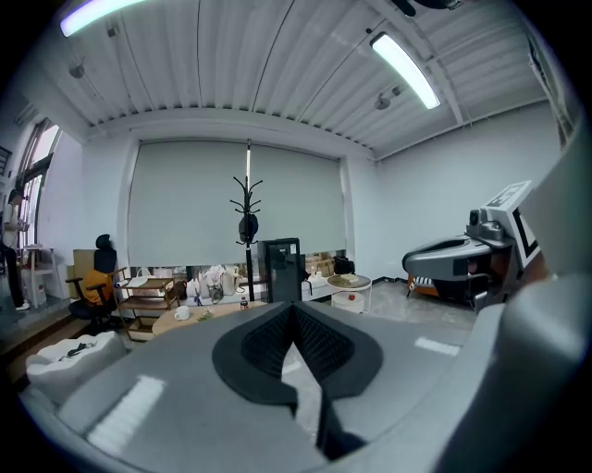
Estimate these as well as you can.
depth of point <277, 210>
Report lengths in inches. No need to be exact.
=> Maybe 81 in.
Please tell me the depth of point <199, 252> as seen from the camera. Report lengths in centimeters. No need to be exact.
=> Estimated at 162 cm.
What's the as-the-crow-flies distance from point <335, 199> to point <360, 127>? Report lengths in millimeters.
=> 1412 mm
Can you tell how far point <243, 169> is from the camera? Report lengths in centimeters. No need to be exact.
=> About 189 cm.
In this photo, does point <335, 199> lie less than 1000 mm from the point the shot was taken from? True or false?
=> false
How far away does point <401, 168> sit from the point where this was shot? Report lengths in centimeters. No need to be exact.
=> Approximately 236 cm.
